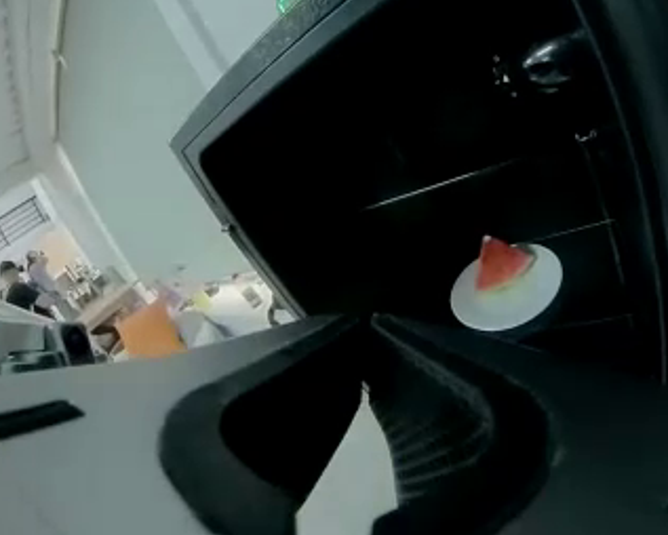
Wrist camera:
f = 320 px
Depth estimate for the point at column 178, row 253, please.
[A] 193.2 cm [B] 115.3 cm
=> A
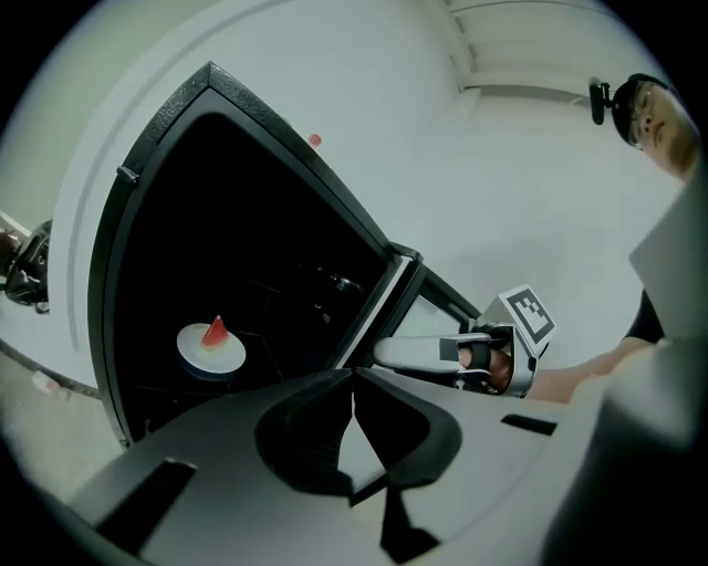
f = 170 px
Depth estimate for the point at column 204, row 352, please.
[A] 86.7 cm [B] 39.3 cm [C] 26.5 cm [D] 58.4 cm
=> C
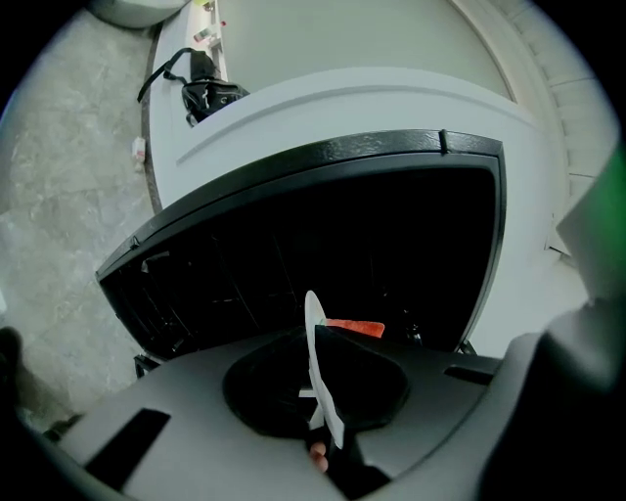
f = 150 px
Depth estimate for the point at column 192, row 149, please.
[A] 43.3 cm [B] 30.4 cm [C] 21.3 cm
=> A
